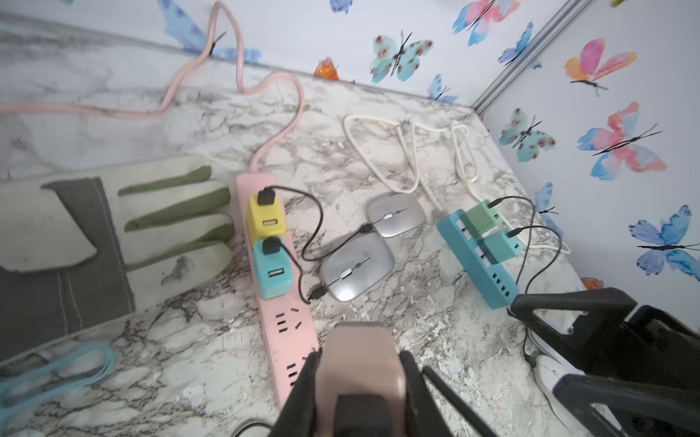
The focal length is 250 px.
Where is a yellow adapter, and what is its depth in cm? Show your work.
Pixel: (266, 223)
Edge pixels: (246, 218), (283, 211)
Size in the image = √((283 − 246)² + (218 − 211)²) = 38 px
Actual size ≈ 3.2 cm
Depth = focal length × actual size ÷ size in the image = 250 × 3.2 ÷ 38 = 21.1 cm
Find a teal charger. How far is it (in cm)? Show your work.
Pixel: (273, 264)
Edge pixels: (256, 271), (290, 264)
Size in the image = √((290 − 256)² + (271 − 264)²) = 35 px
Actual size ≈ 2.8 cm
Depth = focal length × actual size ÷ size in the image = 250 × 2.8 ÷ 35 = 20.0 cm
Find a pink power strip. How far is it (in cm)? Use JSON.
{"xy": [285, 313], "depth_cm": 23.4}
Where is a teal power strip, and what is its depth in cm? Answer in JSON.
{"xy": [492, 279], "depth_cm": 38.6}
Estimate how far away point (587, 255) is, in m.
0.62
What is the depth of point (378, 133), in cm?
47.1
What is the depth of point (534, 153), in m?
0.68
